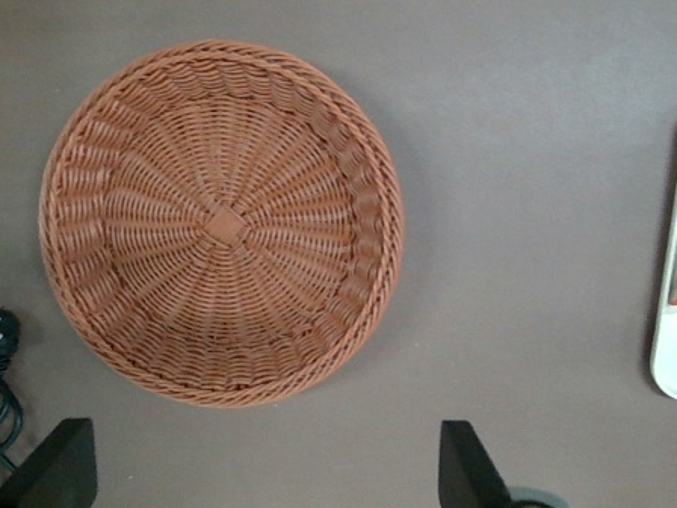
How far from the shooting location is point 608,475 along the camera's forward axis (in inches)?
21.63

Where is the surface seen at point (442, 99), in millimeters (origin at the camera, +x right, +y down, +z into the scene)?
(87, -131, 495)

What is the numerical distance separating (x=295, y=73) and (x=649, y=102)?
0.297 m

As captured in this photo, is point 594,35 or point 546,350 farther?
point 546,350

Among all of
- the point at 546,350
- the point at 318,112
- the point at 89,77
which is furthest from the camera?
the point at 546,350

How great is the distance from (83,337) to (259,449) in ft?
0.625

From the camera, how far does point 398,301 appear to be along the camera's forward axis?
523 millimetres

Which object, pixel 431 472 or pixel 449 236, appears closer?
pixel 449 236

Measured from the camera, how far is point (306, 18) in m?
0.484

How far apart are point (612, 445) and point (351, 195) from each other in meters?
0.330

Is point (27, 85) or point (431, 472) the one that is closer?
point (27, 85)

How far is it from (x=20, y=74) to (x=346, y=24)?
0.286 m

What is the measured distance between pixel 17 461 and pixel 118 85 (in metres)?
0.372

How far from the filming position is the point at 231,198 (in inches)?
19.54

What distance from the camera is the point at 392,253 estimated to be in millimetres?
459

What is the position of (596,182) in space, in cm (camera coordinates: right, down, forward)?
(21.9, -6.2, 50.6)

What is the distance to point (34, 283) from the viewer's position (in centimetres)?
52.3

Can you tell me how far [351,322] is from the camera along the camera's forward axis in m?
0.475

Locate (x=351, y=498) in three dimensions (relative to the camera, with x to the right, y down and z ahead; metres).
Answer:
(0.012, 0.229, 0.555)

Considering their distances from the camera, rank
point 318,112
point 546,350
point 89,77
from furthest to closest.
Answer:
point 546,350 → point 89,77 → point 318,112

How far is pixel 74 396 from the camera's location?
540mm

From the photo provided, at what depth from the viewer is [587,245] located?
51.5 cm

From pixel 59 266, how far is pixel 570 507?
503 mm
